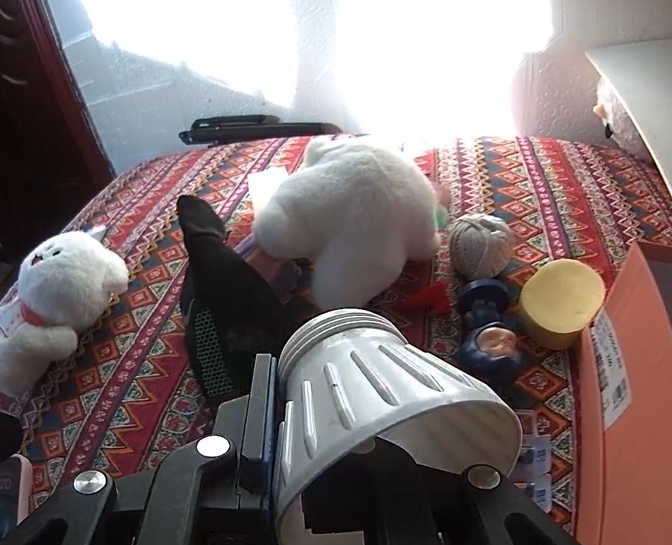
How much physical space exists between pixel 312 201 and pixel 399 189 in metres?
0.086

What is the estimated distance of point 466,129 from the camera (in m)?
0.737

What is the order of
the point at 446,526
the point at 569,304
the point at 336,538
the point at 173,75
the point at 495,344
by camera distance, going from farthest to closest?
the point at 173,75 > the point at 569,304 > the point at 495,344 > the point at 336,538 > the point at 446,526

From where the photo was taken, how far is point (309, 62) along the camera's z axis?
700 millimetres

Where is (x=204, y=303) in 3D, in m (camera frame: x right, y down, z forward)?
(-0.111, 0.026, 0.326)

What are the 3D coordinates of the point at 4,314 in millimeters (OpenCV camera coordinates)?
(-389, 52, 354)

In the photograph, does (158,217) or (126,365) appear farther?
(158,217)

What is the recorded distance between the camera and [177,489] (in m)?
0.065

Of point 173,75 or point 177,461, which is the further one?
point 173,75

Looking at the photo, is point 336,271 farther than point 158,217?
No

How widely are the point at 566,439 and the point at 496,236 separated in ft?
0.669

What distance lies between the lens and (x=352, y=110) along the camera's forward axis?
2.490 feet

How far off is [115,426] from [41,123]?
1.313 m

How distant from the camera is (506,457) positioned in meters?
0.100

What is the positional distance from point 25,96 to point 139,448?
144.2 cm

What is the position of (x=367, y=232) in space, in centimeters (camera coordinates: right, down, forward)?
(2.8, -3.6, 35.7)

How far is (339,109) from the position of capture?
2.496ft

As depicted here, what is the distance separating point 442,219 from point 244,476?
1.470 ft

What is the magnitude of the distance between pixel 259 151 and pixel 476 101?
428 millimetres

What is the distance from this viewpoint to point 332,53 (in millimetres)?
682

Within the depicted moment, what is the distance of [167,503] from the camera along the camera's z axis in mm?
60

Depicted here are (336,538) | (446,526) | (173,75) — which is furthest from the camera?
(173,75)

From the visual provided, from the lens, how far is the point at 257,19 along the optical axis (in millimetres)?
649
